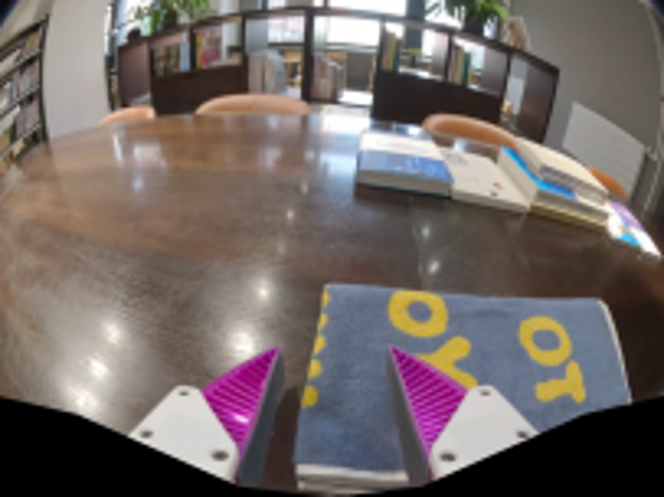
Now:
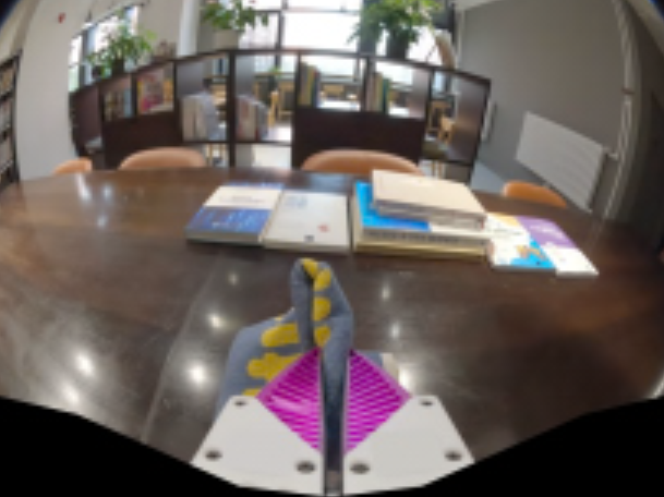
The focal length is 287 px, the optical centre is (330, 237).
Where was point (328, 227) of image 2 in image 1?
[501, 185]
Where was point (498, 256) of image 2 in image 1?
[611, 230]
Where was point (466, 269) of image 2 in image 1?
[597, 238]
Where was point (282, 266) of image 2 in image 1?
[481, 219]
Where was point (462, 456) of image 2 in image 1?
on the gripper
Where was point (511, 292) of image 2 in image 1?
[625, 261]
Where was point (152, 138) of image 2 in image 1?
[212, 94]
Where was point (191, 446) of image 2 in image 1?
hidden
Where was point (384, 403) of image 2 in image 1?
on the gripper
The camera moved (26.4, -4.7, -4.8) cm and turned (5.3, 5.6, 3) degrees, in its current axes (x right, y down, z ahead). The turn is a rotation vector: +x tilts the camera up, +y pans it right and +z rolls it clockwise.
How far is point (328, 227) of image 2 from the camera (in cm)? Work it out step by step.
In image 1: (501, 185)
Lens distortion: too large to triangulate
Depth by eye ≈ 53.6 cm
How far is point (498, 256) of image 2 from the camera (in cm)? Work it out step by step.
In image 1: (611, 230)
Lens distortion: too large to triangulate
Depth by eye ≈ 51.2 cm
